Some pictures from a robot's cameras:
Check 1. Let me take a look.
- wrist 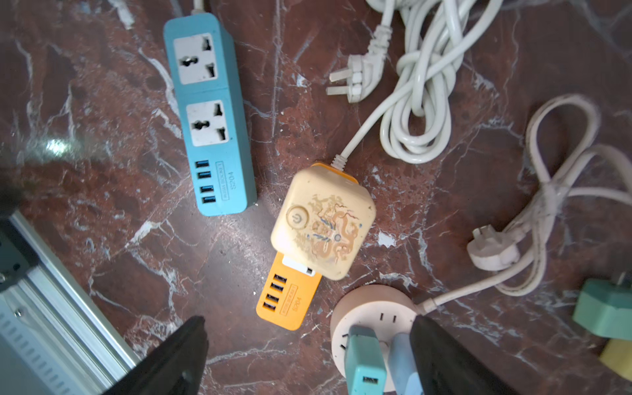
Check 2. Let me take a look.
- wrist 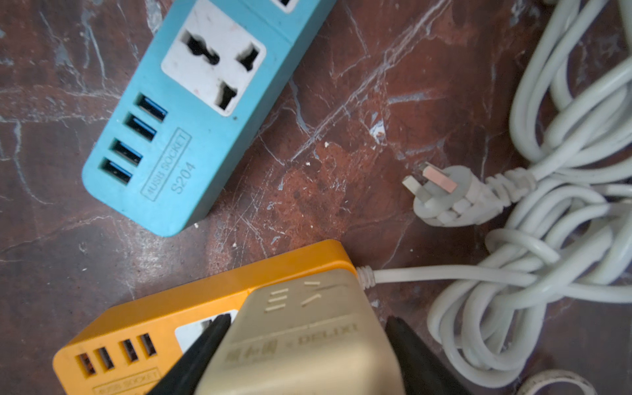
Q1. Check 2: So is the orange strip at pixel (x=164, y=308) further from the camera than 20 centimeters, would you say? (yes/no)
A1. no

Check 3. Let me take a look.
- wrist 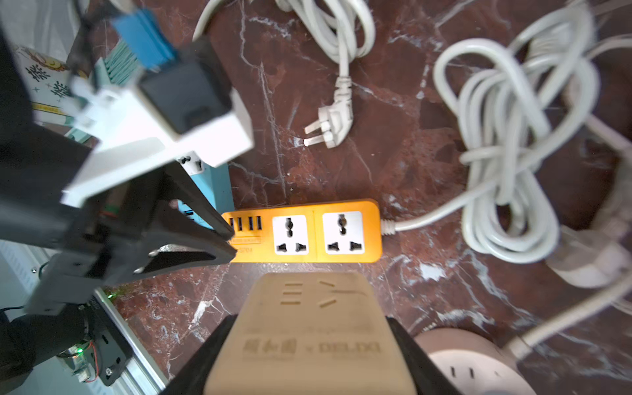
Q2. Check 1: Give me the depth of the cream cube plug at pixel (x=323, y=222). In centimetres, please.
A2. About 14.1 centimeters from the camera.

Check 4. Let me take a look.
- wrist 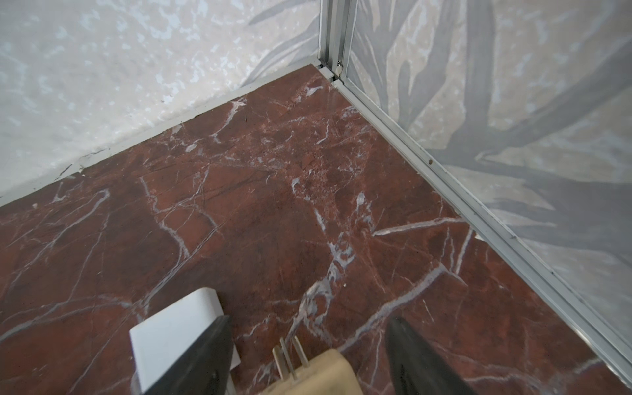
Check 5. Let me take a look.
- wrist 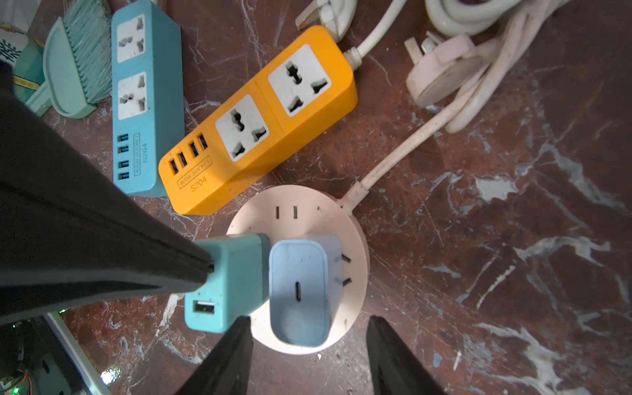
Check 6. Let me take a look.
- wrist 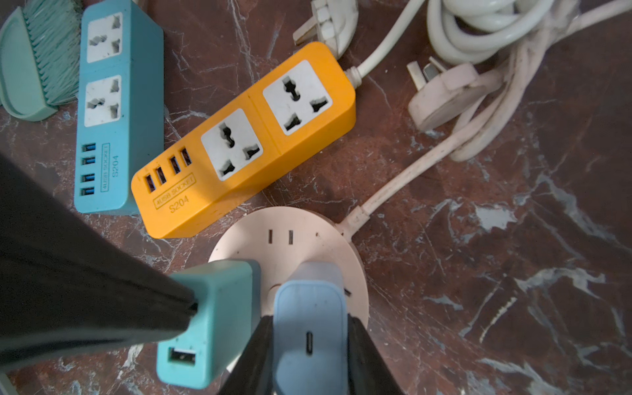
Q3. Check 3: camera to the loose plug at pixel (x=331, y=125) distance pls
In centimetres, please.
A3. About 19.2 centimeters from the camera.

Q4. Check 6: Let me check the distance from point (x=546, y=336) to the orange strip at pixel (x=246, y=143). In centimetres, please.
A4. About 20.3 centimeters apart.

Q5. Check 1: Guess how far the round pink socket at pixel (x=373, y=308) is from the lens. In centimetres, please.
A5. Estimated at 22.0 centimeters.

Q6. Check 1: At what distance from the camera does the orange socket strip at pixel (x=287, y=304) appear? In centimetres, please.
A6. It's 22.5 centimeters away.

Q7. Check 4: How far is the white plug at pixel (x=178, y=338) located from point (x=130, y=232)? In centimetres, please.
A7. Best guess: 10.9 centimeters.

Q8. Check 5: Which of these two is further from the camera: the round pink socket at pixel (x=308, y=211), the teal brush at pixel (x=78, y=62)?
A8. The teal brush is the more distant one.

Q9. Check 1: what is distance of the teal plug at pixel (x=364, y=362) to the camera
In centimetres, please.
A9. It's roughly 18.3 centimeters from the lens.

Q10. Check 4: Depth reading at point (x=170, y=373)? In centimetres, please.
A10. Around 6.5 centimeters.

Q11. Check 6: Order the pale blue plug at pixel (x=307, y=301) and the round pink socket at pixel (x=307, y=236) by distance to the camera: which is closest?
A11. The pale blue plug is in front.

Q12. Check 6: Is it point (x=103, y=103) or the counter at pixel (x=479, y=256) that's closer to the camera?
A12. Looks like the counter at pixel (x=479, y=256).

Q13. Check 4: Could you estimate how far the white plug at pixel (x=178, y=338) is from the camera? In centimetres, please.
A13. Its depth is about 13.7 centimeters.

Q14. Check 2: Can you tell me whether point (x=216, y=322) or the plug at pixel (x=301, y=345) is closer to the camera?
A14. That would be the plug at pixel (x=301, y=345).

